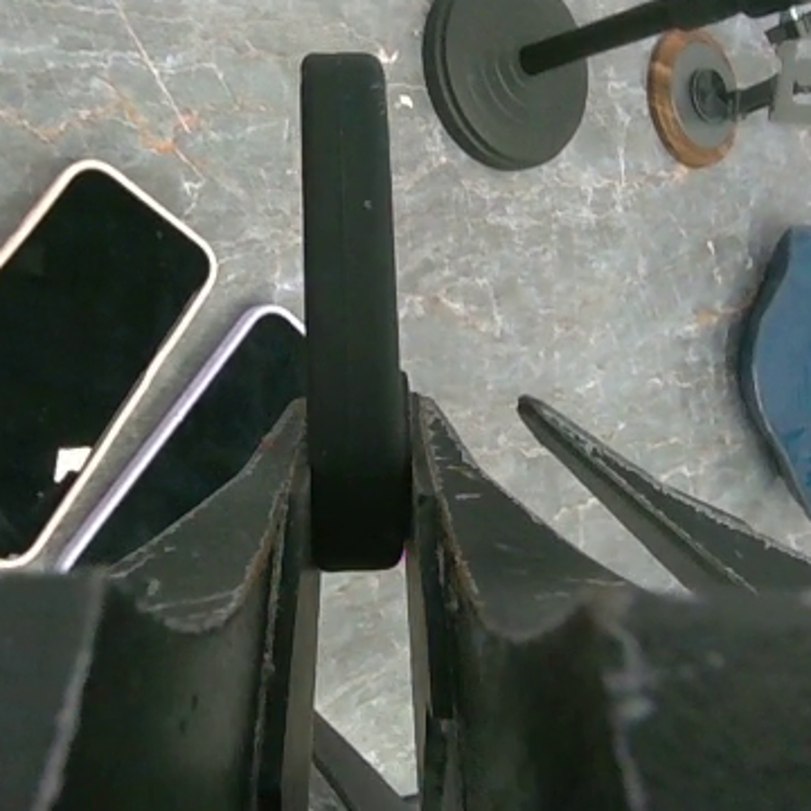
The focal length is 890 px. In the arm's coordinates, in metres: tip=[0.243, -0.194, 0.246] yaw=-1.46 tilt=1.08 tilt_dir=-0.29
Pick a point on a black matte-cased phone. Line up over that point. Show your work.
Black matte-cased phone: pixel (352, 287)
Spot straight below the gripper: (16, 397)
Gap right in the picture ≈ -0.023 m (measured in the arm's xy plane; from this camera angle, the point appears right of the landing spot)
Gap up in the picture ≈ 0.020 m
Picture right, in the arm's axes = (cos(yaw), sin(yaw)) = (cos(-1.46), sin(-1.46)) = (0.111, -0.994)
Picture up, in the arm's axes = (-sin(yaw), cos(yaw)) = (0.994, 0.111)
Move = gap right × picture right + gap up × picture up = -0.023 × (0.111, -0.994) + 0.020 × (0.994, 0.111) = (0.017, 0.025) m
New position = tip + move = (0.243, -0.194) + (0.017, 0.025) = (0.260, -0.169) m
Distance to move = √(0.017² + 0.025²) = 0.030 m
Lined up before moving (within 0.02 m)? 0.030 ≥ 0.02, so no
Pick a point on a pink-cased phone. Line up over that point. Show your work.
Pink-cased phone: pixel (30, 359)
Spot straight below the gripper: (16, 397)
Gap right in the picture ≈ 0.004 m
Gap up in the picture ≈ 0.015 m
Picture right, in the arm's axes = (cos(yaw), sin(yaw)) = (cos(-1.46), sin(-1.46)) = (0.111, -0.994)
Picture up, in the arm's axes = (-sin(yaw), cos(yaw)) = (0.994, 0.111)
Move = gap right × picture right + gap up × picture up = 0.004 × (0.111, -0.994) + 0.015 × (0.994, 0.111) = (0.015, -0.002) m
New position = tip + move = (0.243, -0.194) + (0.015, -0.002) = (0.258, -0.196) m
Distance to move = √(0.015² + (-0.002)²) = 0.015 m
Lined up before moving (within 0.02 m)? 0.015 < 0.02, so yes
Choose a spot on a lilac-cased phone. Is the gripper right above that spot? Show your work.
Lilac-cased phone: pixel (206, 440)
Spot straight below the gripper: (16, 397)
Gap right in the picture ≈ 0.077 m
Gap up in the picture ≈ -0.019 m
Picture right, in the arm's axes = (cos(yaw), sin(yaw)) = (cos(-1.46), sin(-1.46)) = (0.111, -0.994)
Picture up, in the arm's axes = (-sin(yaw), cos(yaw)) = (0.994, 0.111)
Move = gap right × picture right + gap up × picture up = 0.077 × (0.111, -0.994) + (-0.019) × (0.994, 0.111) = (-0.010, -0.079) m
New position = tip + move = (0.243, -0.194) + (-0.010, -0.079) = (0.233, -0.273) m
Distance to move = √((-0.010)² + (-0.079)²) = 0.080 m
Lined up (within 0.02 m)? 0.080 ≥ 0.02, so no
